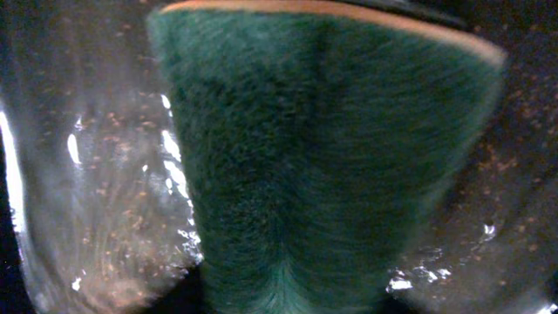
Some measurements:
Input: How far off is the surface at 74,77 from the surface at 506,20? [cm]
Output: 11.2 centimeters
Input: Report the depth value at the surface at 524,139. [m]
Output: 0.073 meters
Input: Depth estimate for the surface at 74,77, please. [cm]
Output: 8.2 centimeters
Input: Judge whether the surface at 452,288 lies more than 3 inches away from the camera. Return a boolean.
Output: true
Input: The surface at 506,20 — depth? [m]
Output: 0.061 meters
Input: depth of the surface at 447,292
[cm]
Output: 9.5 centimeters
